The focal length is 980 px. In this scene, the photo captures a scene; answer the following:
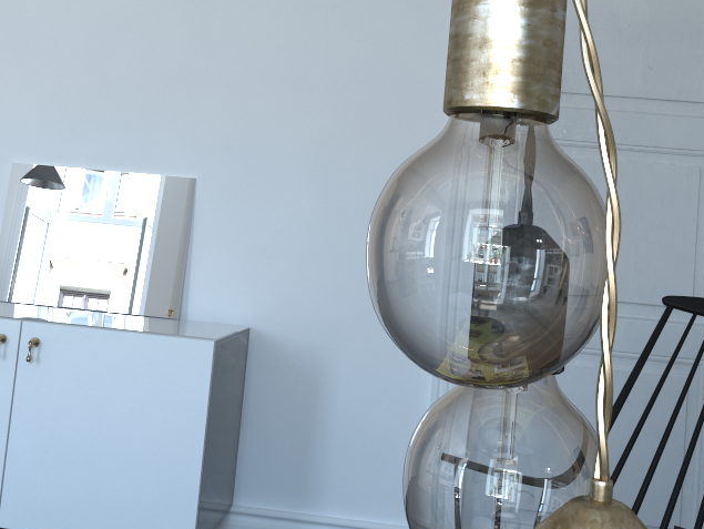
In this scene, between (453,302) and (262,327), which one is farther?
(262,327)

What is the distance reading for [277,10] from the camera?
348cm

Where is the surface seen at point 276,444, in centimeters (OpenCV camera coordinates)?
(-26, 62, 349)

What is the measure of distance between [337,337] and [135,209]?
2.82ft

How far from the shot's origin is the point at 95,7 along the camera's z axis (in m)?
3.54

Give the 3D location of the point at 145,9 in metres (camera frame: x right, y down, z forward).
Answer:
(-0.76, -0.94, 3.52)

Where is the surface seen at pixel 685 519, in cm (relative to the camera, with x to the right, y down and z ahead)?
(113, 85, 343)

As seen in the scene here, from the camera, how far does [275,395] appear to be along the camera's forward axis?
11.5 feet

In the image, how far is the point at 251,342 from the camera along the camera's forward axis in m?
3.50

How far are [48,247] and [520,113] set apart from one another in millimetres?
3440

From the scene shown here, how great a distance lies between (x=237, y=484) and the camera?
3.51 meters

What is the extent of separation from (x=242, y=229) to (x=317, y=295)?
36 cm

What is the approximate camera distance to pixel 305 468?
3.49 m

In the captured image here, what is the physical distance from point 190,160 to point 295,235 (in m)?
0.47

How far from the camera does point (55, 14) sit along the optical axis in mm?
3554

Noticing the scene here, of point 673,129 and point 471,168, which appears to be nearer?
point 471,168

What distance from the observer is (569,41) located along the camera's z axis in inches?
135

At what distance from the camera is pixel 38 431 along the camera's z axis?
299 centimetres

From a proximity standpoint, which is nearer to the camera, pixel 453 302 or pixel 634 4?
pixel 453 302

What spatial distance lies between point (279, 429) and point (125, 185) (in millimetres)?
1029

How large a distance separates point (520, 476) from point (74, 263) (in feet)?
11.0
